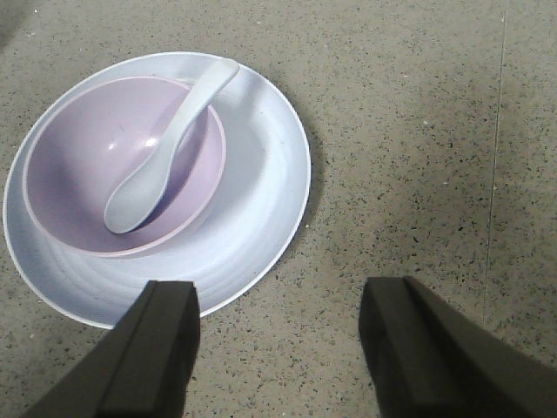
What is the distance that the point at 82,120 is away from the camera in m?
0.32

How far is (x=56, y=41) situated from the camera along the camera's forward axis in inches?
16.77

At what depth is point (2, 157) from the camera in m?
0.37

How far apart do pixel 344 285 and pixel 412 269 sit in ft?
0.16

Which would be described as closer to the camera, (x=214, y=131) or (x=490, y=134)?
(x=214, y=131)

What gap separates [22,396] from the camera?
0.935ft

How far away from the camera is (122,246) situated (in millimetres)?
299

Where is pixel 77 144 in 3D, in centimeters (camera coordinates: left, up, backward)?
(15.0, 3.8, -32.2)

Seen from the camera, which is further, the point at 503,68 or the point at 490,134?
the point at 503,68

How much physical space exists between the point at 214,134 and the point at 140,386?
241 mm

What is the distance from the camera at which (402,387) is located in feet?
0.28

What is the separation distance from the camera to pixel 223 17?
1.393ft

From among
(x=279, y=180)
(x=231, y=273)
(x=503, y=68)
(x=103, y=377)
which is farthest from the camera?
(x=503, y=68)

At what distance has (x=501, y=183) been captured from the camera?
32.8 cm

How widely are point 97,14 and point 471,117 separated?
371 mm

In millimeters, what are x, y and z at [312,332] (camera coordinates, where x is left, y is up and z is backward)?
(-22, -92, -290)

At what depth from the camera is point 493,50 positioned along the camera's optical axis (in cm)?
38.4

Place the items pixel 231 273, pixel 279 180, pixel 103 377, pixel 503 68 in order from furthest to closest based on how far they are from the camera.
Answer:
pixel 503 68 → pixel 279 180 → pixel 231 273 → pixel 103 377

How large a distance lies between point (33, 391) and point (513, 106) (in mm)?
413

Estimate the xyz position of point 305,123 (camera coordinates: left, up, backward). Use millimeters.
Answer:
(-22, 61, -363)

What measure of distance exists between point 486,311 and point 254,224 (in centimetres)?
16.8

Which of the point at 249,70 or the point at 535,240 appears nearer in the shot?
the point at 535,240

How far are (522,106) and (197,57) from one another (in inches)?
10.71
